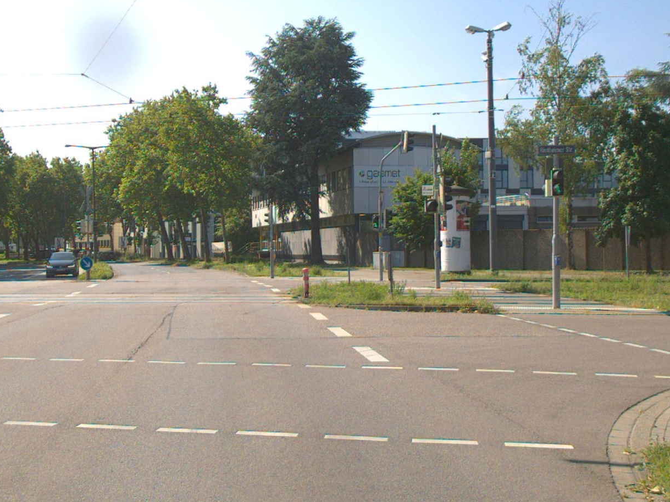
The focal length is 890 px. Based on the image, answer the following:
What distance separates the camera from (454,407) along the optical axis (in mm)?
8461

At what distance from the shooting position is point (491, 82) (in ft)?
131

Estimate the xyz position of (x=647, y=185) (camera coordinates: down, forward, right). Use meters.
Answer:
(-2.99, 43.49, 14.85)

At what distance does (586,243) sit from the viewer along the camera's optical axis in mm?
51303

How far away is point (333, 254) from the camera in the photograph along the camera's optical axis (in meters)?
74.2

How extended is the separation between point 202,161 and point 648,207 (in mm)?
30141

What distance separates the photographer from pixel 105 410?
26.5ft

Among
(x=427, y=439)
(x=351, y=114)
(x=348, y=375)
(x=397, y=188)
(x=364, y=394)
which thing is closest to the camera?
(x=427, y=439)

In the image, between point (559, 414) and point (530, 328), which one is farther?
point (530, 328)

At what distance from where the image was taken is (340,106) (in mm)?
65067

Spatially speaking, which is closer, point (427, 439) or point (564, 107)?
point (427, 439)

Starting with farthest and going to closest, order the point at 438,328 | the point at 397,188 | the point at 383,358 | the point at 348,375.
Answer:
the point at 397,188, the point at 438,328, the point at 383,358, the point at 348,375

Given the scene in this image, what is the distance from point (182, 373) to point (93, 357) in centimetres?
202

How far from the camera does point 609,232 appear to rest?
147 ft

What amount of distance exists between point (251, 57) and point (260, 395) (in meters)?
62.3

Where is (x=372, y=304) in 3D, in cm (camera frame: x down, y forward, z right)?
(113, 2018, 85)

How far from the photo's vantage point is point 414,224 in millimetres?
56256

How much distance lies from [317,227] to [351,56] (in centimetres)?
1267

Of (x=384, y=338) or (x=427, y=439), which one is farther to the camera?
(x=384, y=338)

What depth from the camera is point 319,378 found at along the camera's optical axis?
10113 millimetres

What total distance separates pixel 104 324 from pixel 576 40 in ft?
124

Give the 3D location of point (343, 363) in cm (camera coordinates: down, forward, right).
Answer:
(138, 1143, 10)

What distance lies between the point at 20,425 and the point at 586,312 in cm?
1394
